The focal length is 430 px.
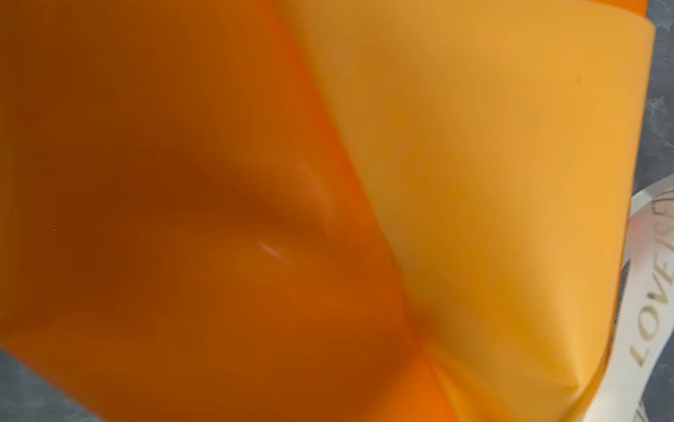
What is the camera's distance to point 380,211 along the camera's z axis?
0.343ft

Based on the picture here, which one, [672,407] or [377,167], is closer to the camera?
[377,167]

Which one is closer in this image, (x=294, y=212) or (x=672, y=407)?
(x=294, y=212)

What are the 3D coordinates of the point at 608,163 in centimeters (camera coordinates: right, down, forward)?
(6.5, -1.1, 9.2)

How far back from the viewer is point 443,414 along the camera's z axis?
11.1 cm

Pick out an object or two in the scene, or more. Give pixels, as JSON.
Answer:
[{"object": "orange wrapping sheet", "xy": [140, 159]}]

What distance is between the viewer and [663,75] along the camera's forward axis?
0.200 metres

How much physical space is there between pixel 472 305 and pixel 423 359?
20mm

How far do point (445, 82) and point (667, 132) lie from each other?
191mm

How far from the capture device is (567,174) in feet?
0.299

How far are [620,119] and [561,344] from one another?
0.175 feet

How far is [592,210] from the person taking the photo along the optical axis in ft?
0.307

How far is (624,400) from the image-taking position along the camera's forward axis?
4.06 inches

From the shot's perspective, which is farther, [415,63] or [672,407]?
[672,407]

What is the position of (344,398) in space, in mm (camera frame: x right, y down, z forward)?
(2, 41, 101)

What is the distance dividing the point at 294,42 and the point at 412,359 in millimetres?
76

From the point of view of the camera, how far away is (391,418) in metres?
0.104

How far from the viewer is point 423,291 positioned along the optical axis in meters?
0.106
